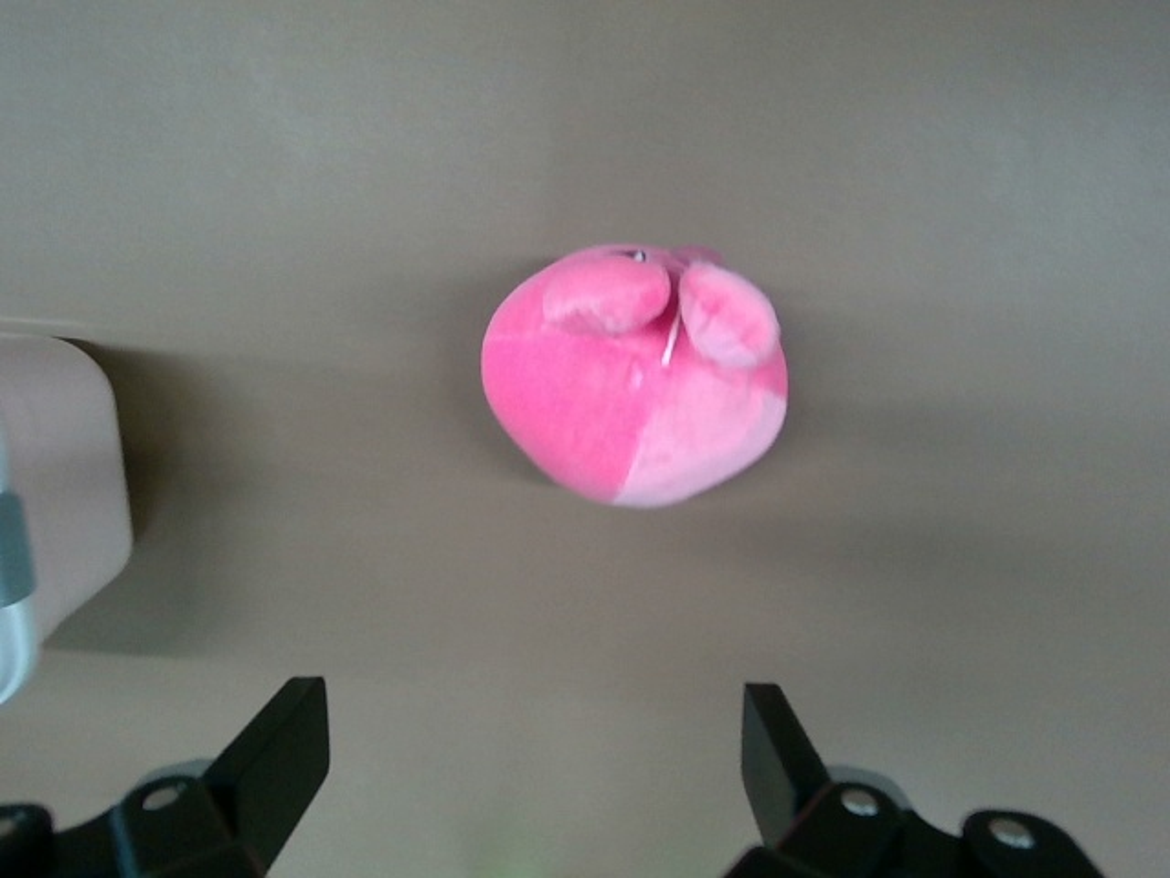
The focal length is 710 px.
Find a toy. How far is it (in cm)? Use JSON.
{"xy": [635, 374], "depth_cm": 35.8}
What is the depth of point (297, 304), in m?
0.495
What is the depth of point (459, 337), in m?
0.497
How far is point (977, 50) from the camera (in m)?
0.436
